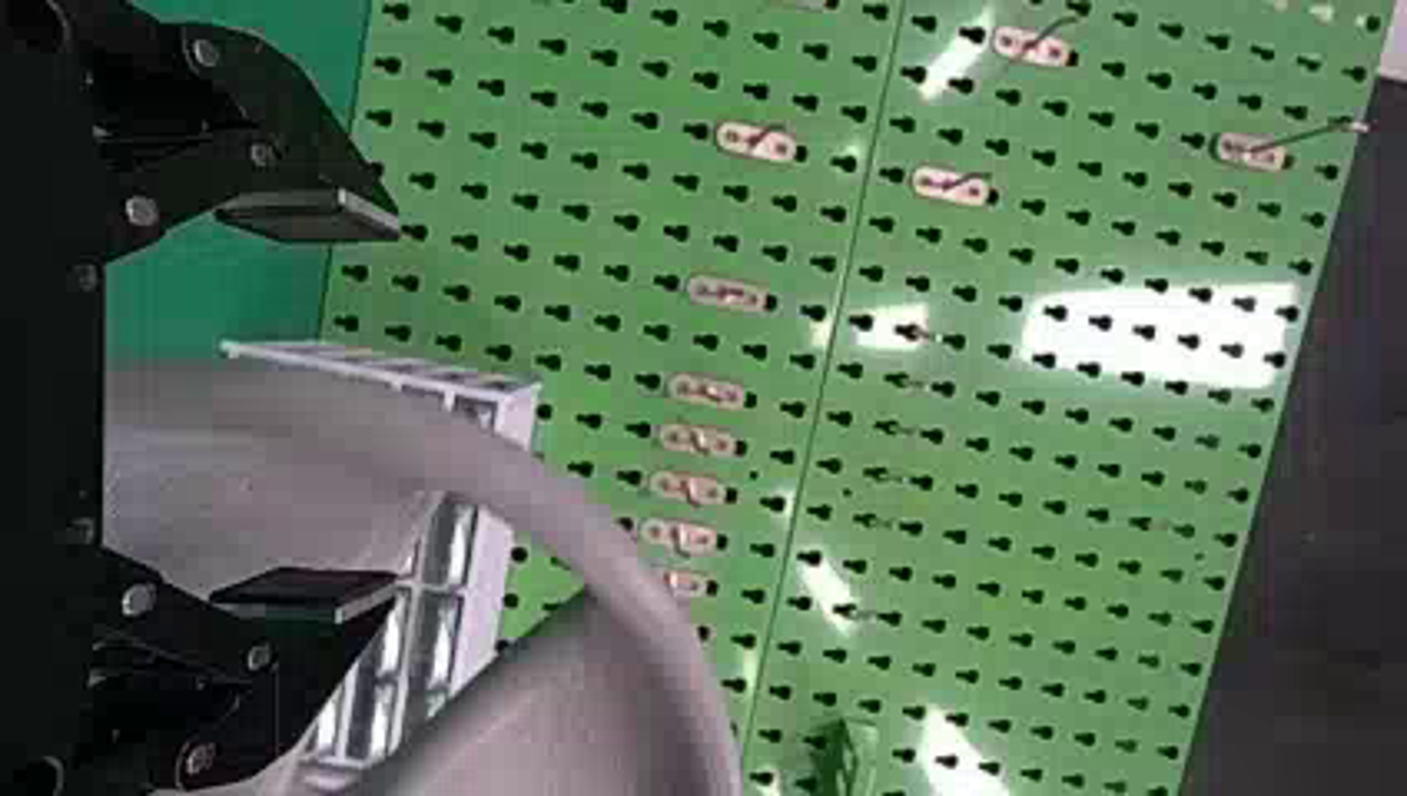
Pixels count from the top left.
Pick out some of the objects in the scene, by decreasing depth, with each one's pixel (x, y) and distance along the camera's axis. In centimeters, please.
1. green pegboard: [960, 326], 71.3 cm
2. metal pegboard hook: [1027, 51], 69.1 cm
3. green pegboard: [207, 283], 50.8 cm

